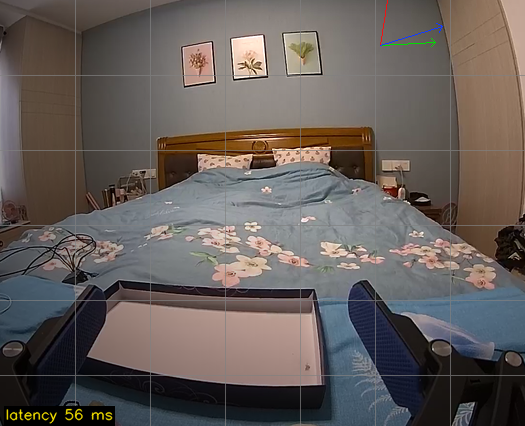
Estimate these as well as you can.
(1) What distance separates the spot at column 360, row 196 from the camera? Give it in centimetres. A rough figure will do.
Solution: 167
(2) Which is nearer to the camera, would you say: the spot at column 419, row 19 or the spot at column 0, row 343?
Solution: spot at column 0, row 343
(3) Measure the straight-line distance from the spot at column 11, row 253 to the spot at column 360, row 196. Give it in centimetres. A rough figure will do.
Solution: 173
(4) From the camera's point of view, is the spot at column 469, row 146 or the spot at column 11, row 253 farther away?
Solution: spot at column 469, row 146
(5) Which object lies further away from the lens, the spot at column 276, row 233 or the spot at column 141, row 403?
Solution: spot at column 276, row 233
